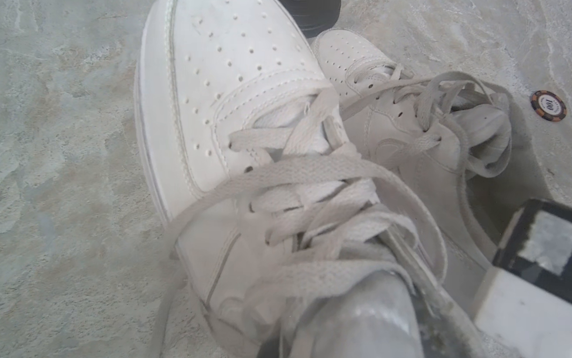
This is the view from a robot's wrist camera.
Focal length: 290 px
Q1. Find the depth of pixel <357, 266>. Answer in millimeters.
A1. 78

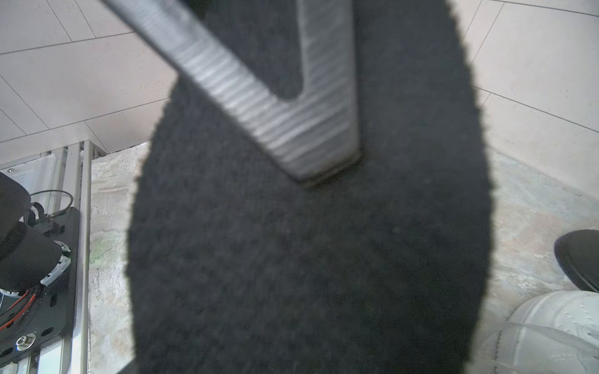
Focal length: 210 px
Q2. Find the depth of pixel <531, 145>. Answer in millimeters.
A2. 403

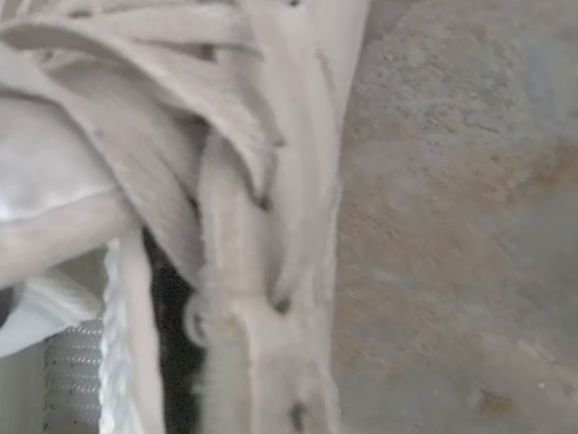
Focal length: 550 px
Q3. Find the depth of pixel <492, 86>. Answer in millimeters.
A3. 177

